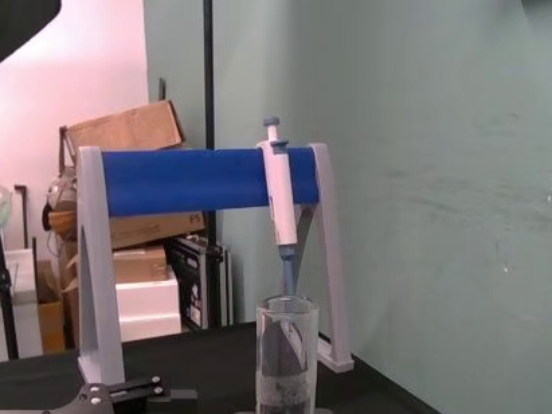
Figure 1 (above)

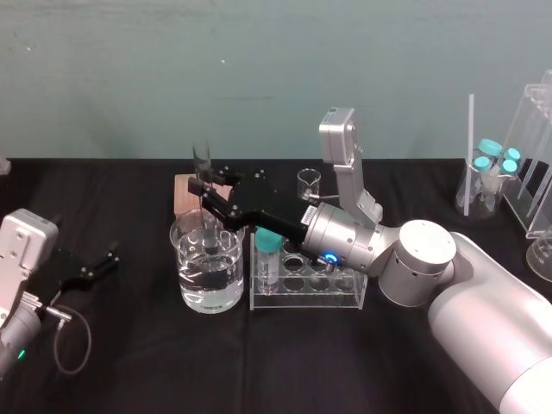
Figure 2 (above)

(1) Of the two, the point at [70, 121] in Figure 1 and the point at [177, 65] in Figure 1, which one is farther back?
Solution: The point at [70, 121] in Figure 1, it's more distant.
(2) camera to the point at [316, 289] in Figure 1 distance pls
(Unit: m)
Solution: It's about 1.27m away.
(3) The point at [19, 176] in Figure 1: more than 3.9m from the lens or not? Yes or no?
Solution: no
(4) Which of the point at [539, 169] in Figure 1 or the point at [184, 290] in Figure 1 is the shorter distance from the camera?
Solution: Going with the point at [539, 169] in Figure 1.
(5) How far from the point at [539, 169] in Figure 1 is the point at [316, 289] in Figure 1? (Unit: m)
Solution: I get 0.63m.
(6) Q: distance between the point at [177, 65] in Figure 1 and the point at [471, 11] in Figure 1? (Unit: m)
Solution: About 1.52m, straight-line.
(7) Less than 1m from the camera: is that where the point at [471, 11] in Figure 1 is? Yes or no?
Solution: yes
